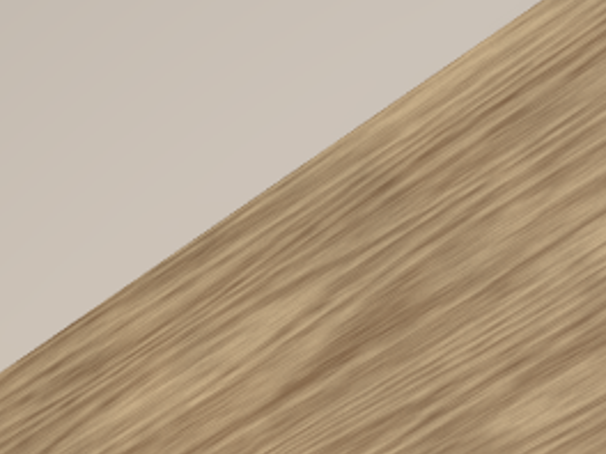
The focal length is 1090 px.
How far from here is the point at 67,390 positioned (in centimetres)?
29.0

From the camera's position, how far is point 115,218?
295mm

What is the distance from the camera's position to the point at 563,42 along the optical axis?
0.25 meters

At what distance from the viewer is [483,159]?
25.5 cm

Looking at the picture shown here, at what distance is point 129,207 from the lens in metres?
0.29

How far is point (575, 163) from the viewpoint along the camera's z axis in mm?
246
